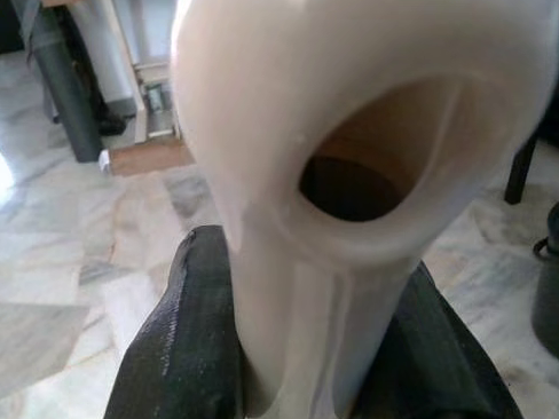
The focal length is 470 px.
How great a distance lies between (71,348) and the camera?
42.23 inches

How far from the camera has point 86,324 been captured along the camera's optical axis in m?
1.128

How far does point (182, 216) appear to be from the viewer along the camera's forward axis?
1.454m

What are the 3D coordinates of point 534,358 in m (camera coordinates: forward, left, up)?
(0.963, -0.518, -0.305)

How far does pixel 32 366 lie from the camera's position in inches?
40.87

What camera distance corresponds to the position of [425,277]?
0.253 ft

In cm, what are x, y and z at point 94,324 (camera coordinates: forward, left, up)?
(112.6, 45.9, -28.6)

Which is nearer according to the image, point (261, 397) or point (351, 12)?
point (351, 12)

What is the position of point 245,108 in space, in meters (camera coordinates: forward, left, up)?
(0.050, 0.004, 0.011)

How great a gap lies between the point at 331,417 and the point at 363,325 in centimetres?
2.4

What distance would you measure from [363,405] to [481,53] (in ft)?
0.158

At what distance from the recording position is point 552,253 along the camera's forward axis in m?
0.887

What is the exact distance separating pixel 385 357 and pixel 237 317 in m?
0.021

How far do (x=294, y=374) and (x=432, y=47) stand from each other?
0.043 m

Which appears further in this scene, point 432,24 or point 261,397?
point 261,397

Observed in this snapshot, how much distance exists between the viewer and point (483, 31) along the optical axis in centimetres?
4.8

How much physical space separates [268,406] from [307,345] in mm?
20

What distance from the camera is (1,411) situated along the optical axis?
0.950 metres

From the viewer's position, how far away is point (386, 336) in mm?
66

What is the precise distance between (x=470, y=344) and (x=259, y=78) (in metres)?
0.047
